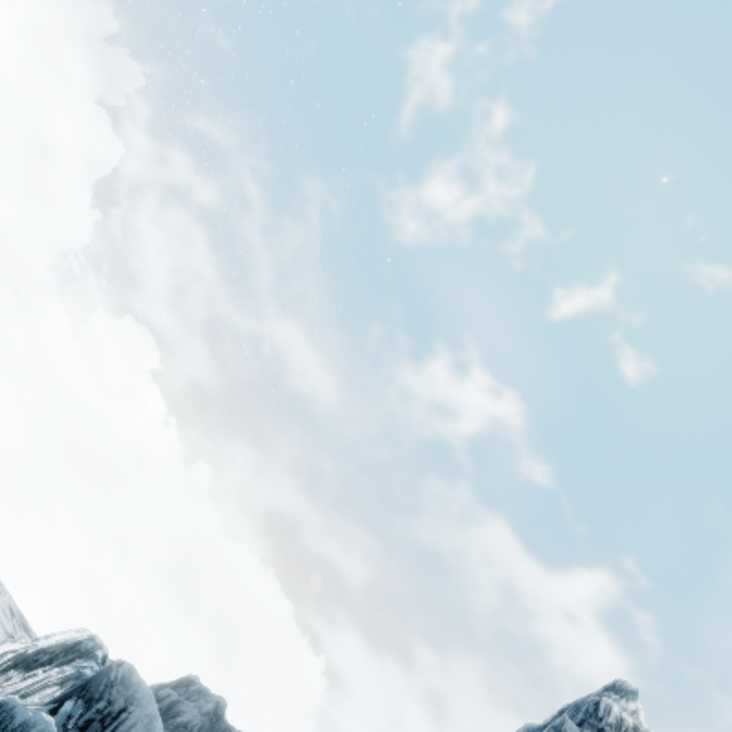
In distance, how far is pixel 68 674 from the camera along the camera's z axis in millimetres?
6522

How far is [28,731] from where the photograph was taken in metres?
5.26

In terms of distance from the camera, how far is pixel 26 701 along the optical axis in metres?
6.13

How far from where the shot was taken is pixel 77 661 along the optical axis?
6.98 m

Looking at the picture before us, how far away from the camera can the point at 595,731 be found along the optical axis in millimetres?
21019

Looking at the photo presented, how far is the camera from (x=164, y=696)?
37.6 metres

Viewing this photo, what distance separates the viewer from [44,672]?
259 inches

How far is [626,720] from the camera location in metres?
22.1
